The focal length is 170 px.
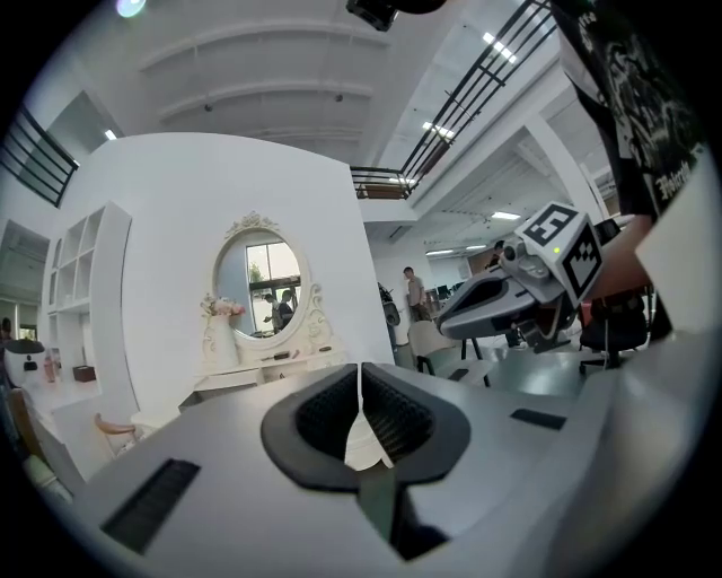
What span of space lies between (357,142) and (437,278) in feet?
14.23

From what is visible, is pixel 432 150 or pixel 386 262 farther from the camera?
pixel 386 262

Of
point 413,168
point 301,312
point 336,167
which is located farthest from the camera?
point 413,168

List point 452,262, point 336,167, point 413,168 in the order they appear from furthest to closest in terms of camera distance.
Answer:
point 452,262
point 413,168
point 336,167

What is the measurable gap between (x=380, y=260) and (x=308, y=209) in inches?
125.08

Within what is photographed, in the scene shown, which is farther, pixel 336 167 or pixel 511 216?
pixel 511 216

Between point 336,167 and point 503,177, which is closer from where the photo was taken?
point 336,167

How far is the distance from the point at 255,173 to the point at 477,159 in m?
2.41

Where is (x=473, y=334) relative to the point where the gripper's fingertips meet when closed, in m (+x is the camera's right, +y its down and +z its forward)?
(0.111, -0.001, 0.045)

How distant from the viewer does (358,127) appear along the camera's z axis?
3335 mm

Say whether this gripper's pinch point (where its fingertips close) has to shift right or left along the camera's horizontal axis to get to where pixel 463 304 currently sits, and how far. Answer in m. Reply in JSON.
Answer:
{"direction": "right", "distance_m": 0.112}

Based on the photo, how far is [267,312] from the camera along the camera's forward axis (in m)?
0.81

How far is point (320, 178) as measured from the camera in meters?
1.00

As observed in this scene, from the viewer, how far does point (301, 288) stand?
0.82m

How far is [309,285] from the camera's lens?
832mm

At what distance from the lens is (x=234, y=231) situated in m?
0.76

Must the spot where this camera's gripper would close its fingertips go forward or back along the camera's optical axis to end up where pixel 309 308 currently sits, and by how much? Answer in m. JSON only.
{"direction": "forward", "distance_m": 0.708}

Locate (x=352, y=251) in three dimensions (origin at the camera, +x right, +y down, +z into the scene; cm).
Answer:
(-3.9, -19.8, 97.2)

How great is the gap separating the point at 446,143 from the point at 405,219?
1.46 metres

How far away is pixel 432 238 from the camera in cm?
453.5

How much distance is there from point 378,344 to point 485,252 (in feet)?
17.52

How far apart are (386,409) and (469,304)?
0.528ft

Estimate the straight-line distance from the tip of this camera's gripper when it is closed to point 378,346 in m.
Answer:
0.86

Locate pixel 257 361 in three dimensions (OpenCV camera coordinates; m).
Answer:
(-0.467, 0.354, 0.675)

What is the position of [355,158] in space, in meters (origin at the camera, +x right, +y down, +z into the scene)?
(-0.097, -3.674, 4.256)

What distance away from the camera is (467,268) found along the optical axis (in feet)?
15.88

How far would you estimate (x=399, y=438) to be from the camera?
0.07 meters
